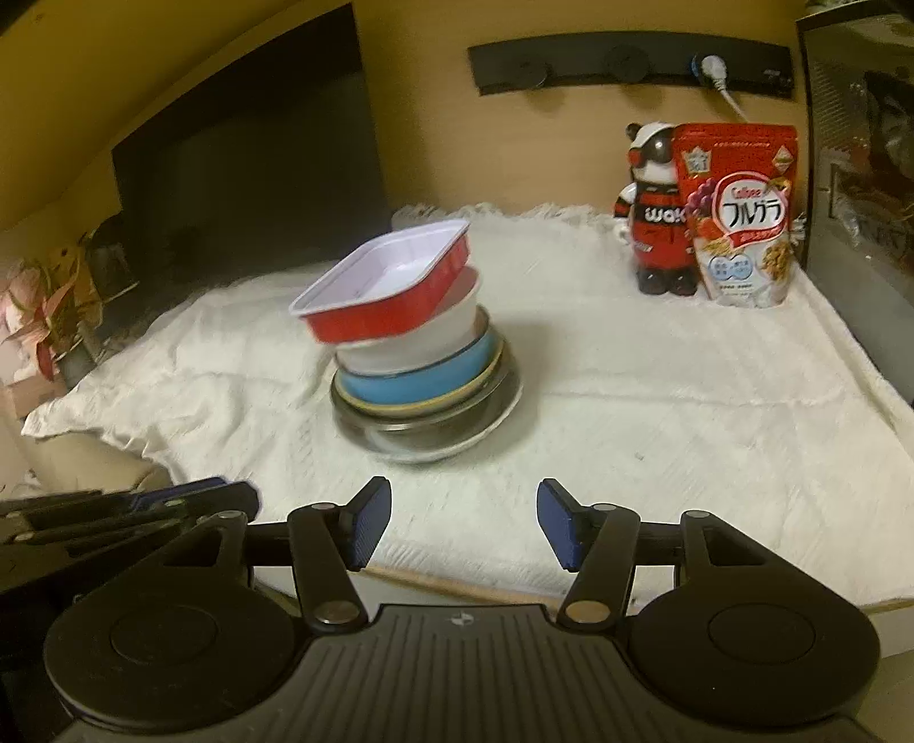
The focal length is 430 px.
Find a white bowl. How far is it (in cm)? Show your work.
Position in the image: (449, 331)
Edge pixels: (356, 374), (476, 300)
Size in the image = √((476 − 356)² + (374 − 300)²) = 141 px
True size ≈ 11.0 cm
Distance from the camera = focal length × true size ÷ size in the image = 430 × 11.0 ÷ 141 = 33.5 cm
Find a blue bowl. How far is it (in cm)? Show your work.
Position in the image: (452, 372)
Edge pixels: (349, 394), (492, 353)
Size in the image = √((492 − 349)² + (394 − 353)²) = 149 px
True size ≈ 12.4 cm
Distance from the camera = focal length × true size ÷ size in the image = 430 × 12.4 ÷ 149 = 35.8 cm
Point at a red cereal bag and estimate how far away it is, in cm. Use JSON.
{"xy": [734, 171], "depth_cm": 40.5}
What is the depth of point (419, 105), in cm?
58.2
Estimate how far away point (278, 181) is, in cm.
60.4
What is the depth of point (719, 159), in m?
0.40
